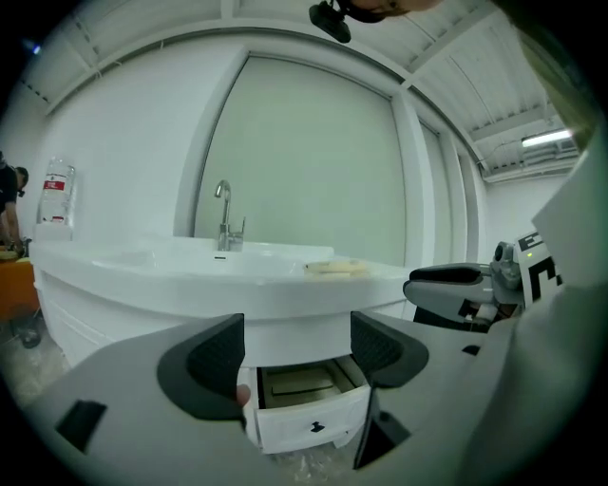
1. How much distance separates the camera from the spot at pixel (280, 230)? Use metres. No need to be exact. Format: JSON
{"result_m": 0.79}
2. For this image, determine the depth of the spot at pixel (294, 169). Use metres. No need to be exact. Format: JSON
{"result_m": 0.80}
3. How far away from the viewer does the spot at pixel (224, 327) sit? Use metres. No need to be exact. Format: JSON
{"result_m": 0.06}
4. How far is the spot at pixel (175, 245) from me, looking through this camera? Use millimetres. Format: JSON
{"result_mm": 481}
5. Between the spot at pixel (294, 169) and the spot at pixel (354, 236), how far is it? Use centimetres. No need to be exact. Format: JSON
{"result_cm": 57}
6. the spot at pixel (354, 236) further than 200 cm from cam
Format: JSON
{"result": false}
